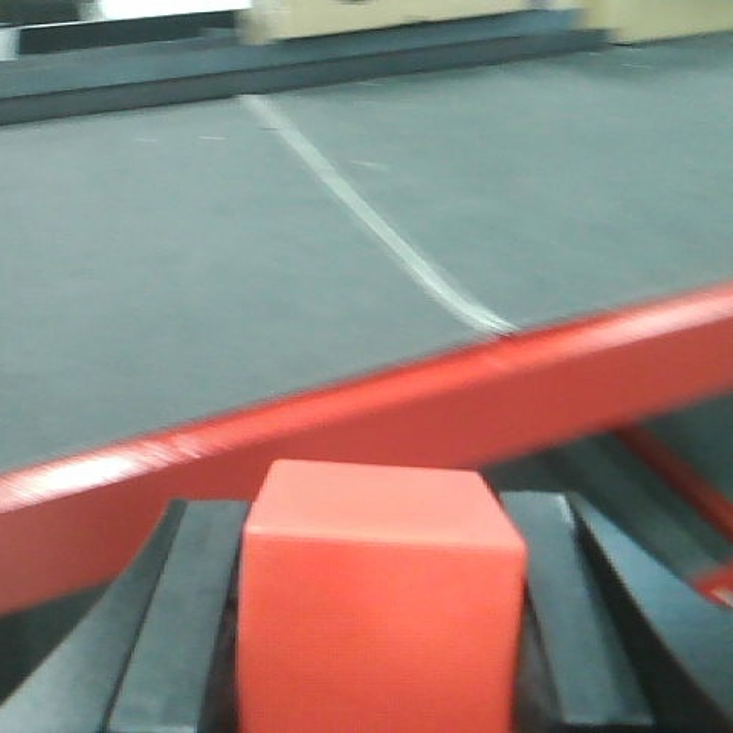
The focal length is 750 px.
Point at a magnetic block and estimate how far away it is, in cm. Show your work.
Position in the image: (379, 596)
Edges: (240, 595), (522, 605)
Apparent size = √((522 - 240)² + (605 - 595)²) = 282 px
True size ≈ 3.2 cm
Distance = focal length × true size / apparent size = 750 × 3.2 / 282 = 8.5 cm
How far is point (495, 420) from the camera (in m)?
0.576
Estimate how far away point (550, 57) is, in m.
1.503
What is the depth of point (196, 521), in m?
0.100
